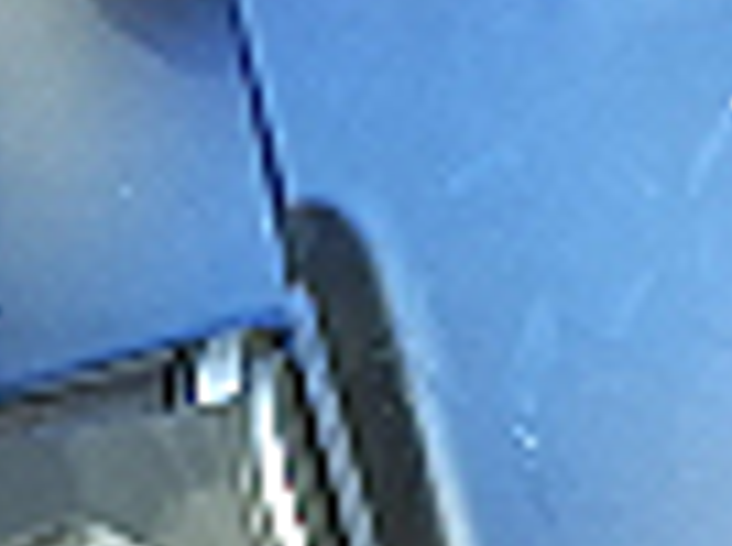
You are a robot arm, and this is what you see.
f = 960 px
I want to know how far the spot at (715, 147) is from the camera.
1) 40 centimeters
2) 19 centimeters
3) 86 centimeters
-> 1) 40 centimeters
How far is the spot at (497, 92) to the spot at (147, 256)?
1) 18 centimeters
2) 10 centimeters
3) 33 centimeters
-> 1) 18 centimeters
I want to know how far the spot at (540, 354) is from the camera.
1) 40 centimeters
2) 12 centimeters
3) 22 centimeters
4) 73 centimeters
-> 1) 40 centimeters
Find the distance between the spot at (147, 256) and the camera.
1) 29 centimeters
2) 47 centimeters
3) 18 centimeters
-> 2) 47 centimeters
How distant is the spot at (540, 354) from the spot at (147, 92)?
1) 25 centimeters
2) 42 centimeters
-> 1) 25 centimeters
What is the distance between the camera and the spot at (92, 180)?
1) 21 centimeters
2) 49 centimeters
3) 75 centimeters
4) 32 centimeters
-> 2) 49 centimeters
